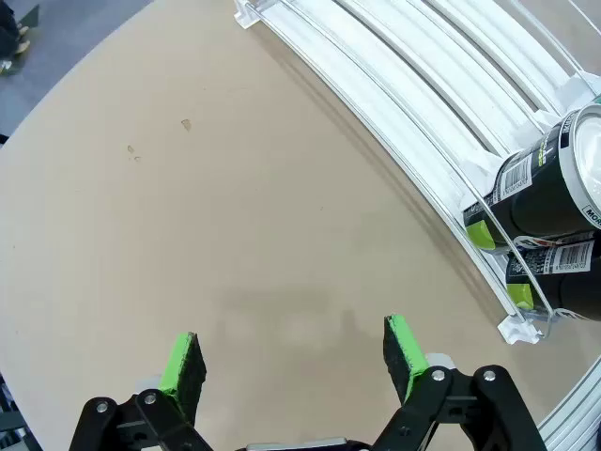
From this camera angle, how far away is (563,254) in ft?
0.47

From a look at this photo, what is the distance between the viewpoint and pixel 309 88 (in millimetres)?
269

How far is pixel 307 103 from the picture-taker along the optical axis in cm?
26.7

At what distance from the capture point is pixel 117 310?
262 mm

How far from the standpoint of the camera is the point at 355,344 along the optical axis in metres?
0.24

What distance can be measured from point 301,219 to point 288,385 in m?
0.13

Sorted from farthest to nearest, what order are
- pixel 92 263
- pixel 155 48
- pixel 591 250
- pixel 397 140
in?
pixel 155 48 > pixel 92 263 > pixel 397 140 > pixel 591 250

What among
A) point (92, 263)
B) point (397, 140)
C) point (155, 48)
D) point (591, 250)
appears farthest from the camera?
point (155, 48)

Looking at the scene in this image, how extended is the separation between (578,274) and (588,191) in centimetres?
5.9

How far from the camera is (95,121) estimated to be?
29.2 cm

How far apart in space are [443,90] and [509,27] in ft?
0.42

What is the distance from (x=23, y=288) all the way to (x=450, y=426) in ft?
1.42

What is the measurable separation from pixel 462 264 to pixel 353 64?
0.18 metres

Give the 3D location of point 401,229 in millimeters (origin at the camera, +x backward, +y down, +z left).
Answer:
(-247, 1, -77)

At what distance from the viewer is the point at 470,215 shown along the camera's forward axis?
0.697ft

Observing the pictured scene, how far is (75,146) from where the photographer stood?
29.1cm

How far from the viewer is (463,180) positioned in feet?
0.74

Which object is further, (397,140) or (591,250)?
(397,140)

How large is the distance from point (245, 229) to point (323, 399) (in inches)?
5.67

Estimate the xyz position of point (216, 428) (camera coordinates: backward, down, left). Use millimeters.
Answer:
(-241, 164, 67)

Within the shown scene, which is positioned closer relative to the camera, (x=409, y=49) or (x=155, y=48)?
(x=409, y=49)

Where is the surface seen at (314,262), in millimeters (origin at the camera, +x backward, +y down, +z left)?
(-250, 25, -12)

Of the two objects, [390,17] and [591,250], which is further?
[390,17]
